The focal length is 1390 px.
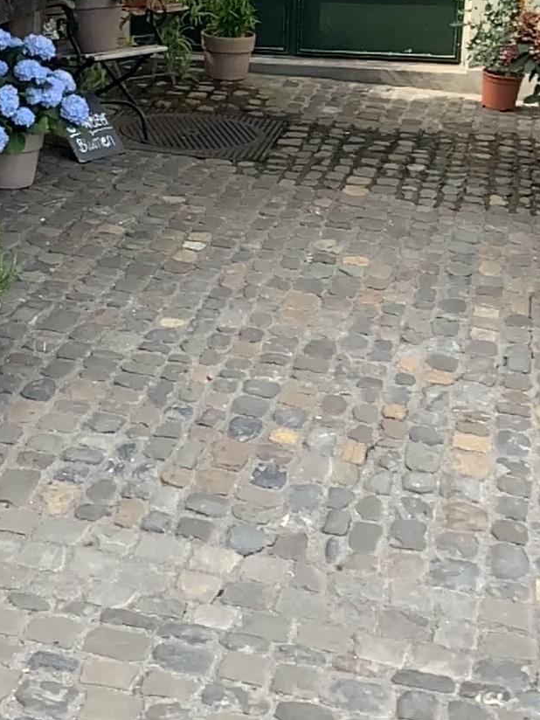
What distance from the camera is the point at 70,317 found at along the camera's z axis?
4.16 metres

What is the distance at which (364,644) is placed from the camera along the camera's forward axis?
277 cm

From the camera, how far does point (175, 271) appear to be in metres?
4.57

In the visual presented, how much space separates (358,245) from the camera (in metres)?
4.94

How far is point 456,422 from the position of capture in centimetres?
374

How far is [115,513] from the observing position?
10.4 feet

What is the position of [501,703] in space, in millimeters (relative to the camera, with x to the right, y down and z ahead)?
(418, 615, 2634)

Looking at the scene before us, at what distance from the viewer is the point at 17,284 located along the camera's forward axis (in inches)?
172

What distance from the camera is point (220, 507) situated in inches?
127

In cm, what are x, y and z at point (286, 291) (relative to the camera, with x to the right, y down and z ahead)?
(5, -22, 449)

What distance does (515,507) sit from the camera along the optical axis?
335cm
